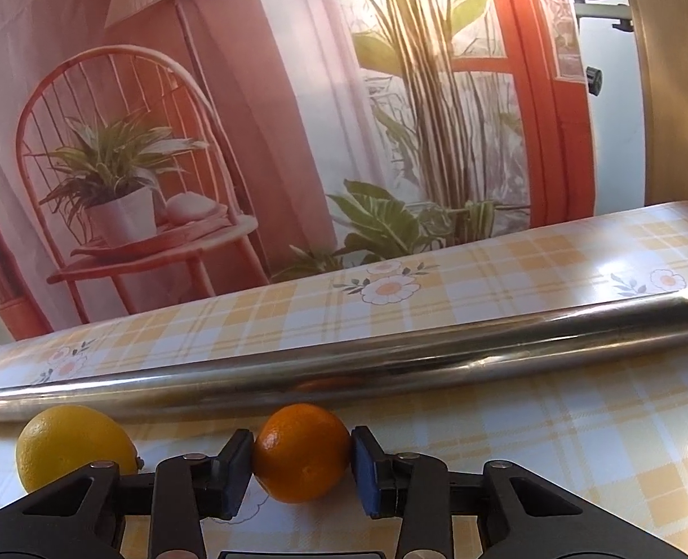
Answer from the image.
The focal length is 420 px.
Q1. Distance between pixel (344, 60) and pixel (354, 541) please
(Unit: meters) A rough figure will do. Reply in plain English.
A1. It's about 0.52 m.

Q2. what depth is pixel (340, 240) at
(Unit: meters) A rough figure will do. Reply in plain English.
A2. Roughly 0.63 m.

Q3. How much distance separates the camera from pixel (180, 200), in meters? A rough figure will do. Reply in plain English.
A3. Roughly 0.62 m.

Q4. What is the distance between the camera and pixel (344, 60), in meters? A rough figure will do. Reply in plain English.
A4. It's about 0.49 m away.

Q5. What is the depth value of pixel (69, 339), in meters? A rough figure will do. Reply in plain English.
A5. It's about 0.35 m away.

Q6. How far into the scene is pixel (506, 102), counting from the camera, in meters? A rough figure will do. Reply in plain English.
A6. About 0.49 m.

